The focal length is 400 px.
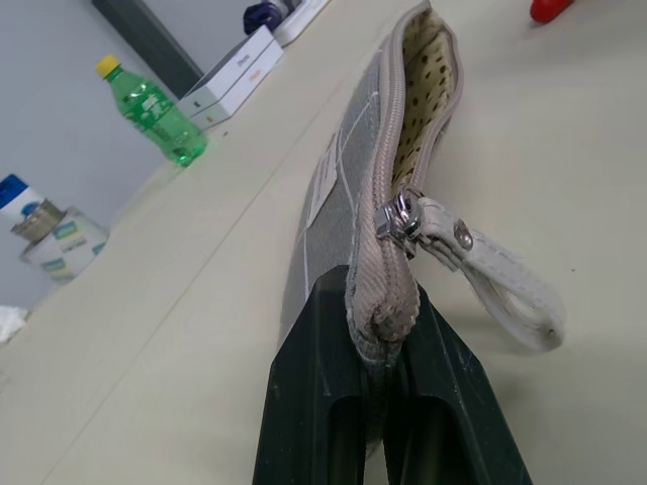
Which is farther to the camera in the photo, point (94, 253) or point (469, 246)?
point (94, 253)

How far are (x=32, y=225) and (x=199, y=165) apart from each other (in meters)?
0.211

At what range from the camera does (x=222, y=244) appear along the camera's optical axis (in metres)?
0.306

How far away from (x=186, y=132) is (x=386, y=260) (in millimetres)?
509

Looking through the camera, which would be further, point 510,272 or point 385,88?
point 385,88

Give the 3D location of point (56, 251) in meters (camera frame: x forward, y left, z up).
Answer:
(0.486, 0.327, -0.007)

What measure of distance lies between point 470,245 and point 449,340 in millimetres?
17

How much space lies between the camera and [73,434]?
0.245 metres

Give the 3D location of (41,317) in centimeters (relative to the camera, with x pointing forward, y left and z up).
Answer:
(47.3, 33.5, -8.7)

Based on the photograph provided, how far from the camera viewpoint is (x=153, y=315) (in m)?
0.296

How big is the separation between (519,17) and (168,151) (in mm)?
422

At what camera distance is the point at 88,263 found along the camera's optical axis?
50.5 centimetres

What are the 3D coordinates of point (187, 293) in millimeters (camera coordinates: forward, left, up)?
(285, 97, -34)

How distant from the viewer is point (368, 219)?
0.075 meters

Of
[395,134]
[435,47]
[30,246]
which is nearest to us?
[395,134]

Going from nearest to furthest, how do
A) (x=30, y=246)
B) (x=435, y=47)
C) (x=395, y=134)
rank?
(x=395, y=134)
(x=435, y=47)
(x=30, y=246)

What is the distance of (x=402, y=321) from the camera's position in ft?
0.207

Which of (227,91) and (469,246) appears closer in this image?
(469,246)

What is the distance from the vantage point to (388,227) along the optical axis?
68mm

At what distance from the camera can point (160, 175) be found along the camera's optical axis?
59.8 centimetres

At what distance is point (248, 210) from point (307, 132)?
0.090m

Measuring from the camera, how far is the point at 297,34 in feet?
2.146

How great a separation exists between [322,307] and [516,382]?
0.067 meters
